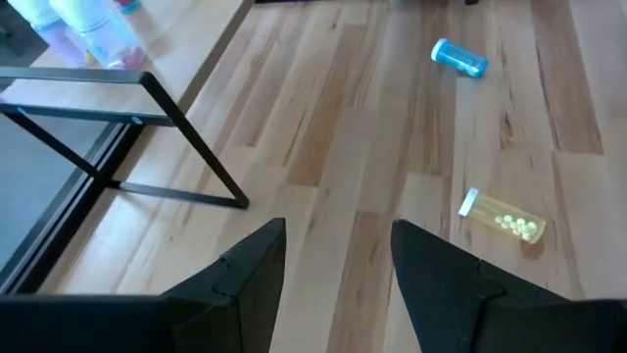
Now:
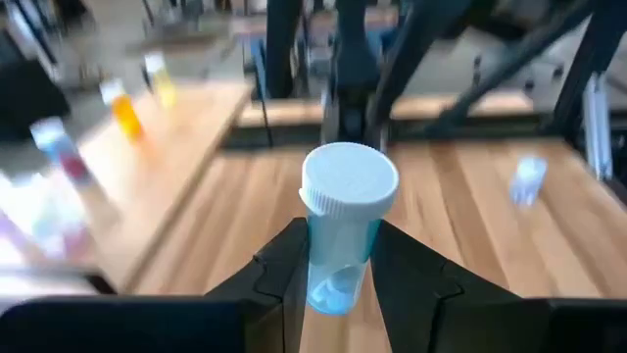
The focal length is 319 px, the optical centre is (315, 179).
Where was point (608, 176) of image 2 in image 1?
out of view
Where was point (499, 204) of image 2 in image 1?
[617, 54]
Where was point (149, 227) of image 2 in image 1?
[200, 44]
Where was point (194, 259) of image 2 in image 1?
[250, 104]
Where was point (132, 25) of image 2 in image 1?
out of view
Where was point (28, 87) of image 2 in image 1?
out of view
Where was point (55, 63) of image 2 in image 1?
out of view
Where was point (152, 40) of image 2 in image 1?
out of view
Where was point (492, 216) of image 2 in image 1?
[603, 68]
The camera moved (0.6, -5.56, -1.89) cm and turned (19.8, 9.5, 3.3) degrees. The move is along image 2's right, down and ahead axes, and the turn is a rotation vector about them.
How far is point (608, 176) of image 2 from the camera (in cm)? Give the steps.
In image 1: out of view, so can't triangulate
Depth ≈ 46.3 cm
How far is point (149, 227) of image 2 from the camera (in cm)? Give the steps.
In image 1: (200, 44)
Lens distortion: small
Corrected for the turn = (200, 44) rotated by (-19.8, -9.5, -3.3) degrees = (143, 164)
Parallax in y = 164 − 227 = -63 px
Pixels from centre = 164 − 179 = -15 px
Depth = (focal length × move down − pixels from centre × move ahead) ÷ parallax = (319 × (-5.56) − (-15) × (-1.89)) ÷ (-63) = (-1773.64 − 28.35) ÷ (-63) = -1801.99 ÷ (-63) = 28.6 cm
